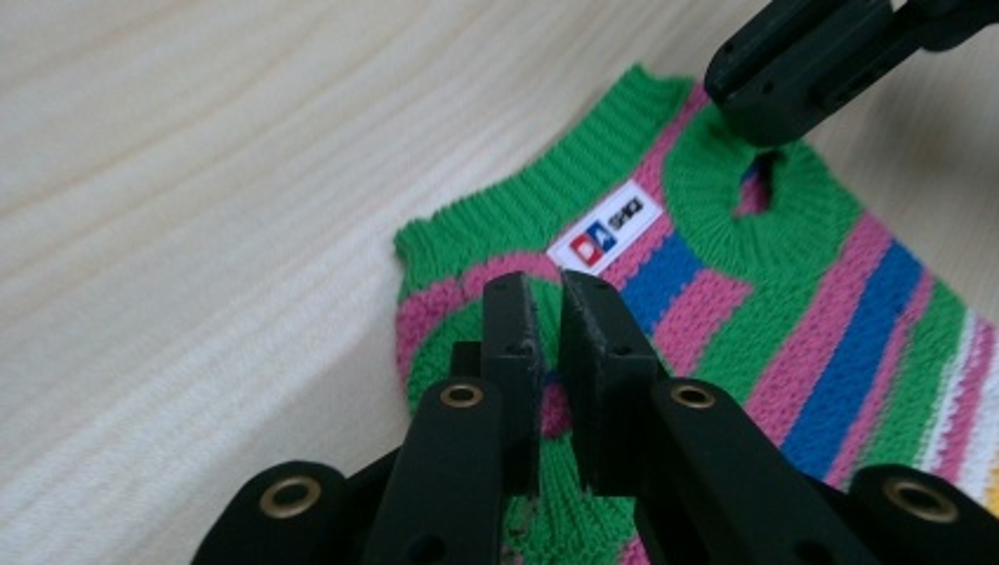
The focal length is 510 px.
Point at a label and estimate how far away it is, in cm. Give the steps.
Location: (601, 236)
Edge pixels: (590, 214), (621, 252)
Size in pixels = sqrt((621 - 590)**2 + (252 - 214)**2) = 49 px
True size ~ 1.4 cm
Distance from the camera = focal length * true size / size in pixels = 510 * 1.4 / 49 = 14.6 cm
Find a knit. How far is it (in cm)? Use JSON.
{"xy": [792, 309], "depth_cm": 15.1}
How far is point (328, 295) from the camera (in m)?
0.129
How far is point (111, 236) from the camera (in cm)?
12.3
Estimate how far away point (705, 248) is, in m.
0.152
